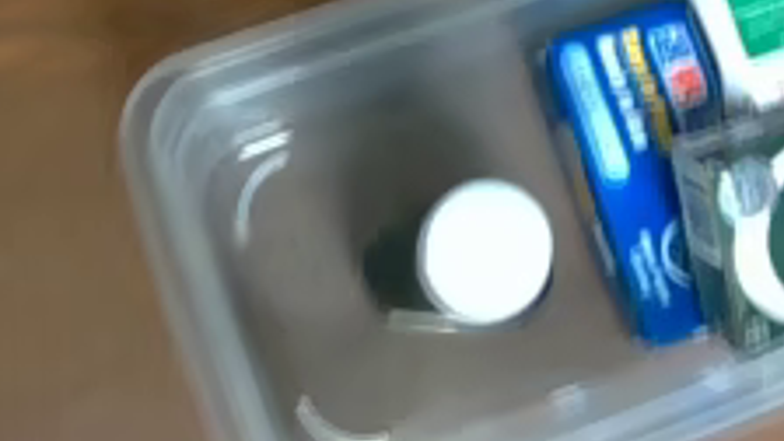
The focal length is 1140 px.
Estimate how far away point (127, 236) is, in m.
0.370
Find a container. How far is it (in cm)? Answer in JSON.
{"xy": [400, 435], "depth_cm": 36.9}
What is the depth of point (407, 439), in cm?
36.9
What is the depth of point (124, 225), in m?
0.370
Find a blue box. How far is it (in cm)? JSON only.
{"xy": [635, 92], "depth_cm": 35.8}
